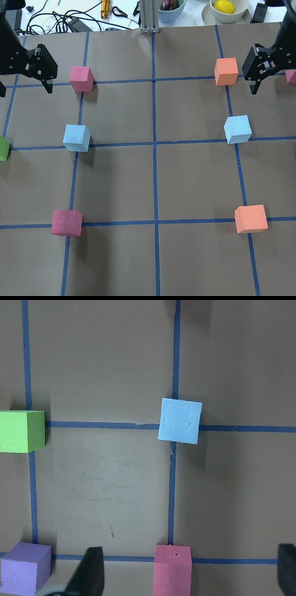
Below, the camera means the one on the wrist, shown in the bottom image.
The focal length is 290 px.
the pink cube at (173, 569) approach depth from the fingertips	0.271 m
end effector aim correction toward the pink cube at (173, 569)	0.004 m to the left / 0.162 m down
